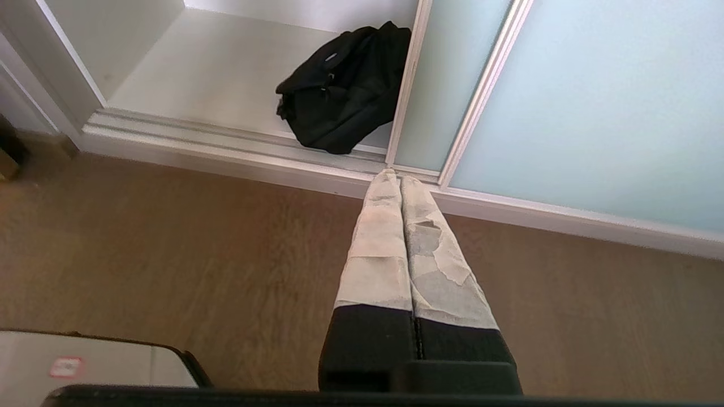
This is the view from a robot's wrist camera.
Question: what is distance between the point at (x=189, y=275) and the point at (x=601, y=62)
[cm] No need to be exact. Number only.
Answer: 87

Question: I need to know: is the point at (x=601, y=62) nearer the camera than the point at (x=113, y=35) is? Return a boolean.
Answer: True

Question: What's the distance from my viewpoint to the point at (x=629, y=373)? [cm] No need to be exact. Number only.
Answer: 79

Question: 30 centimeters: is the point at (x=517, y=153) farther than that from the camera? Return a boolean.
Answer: True

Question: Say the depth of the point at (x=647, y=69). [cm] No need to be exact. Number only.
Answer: 58

